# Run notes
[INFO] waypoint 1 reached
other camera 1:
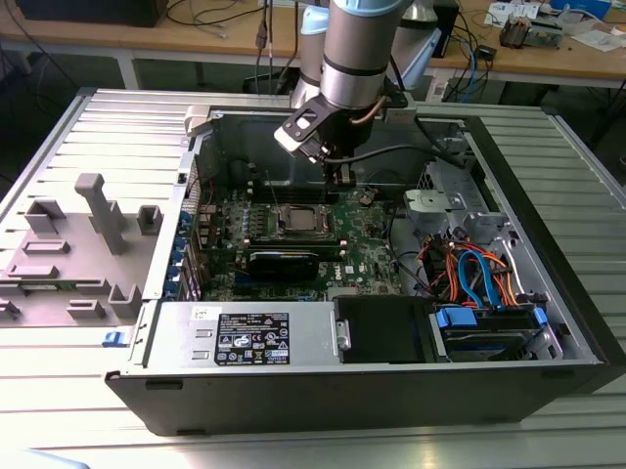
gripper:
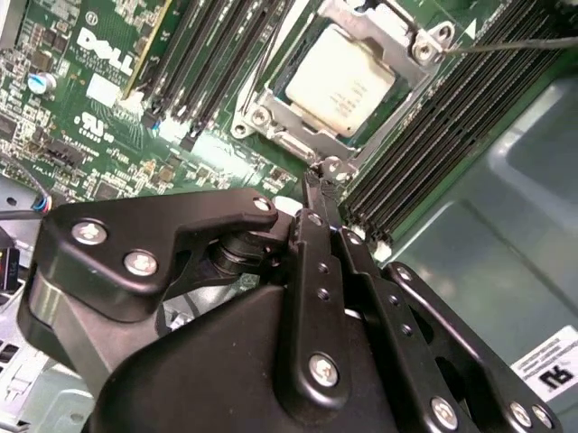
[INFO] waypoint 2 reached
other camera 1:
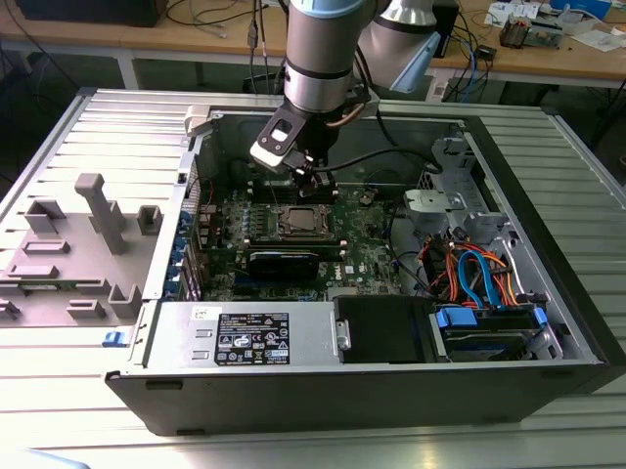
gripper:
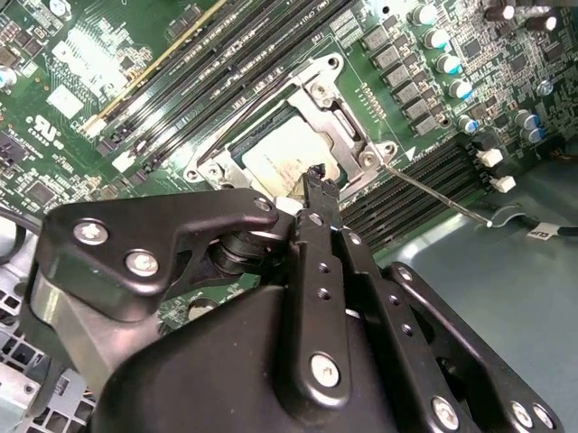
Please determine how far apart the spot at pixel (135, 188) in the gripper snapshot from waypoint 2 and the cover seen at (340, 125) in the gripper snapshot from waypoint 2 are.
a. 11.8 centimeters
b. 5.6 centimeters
a
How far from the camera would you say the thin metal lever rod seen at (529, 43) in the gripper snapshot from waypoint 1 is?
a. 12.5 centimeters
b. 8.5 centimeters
a
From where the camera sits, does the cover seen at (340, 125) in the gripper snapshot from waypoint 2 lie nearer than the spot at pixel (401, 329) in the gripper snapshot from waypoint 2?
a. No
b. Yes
a
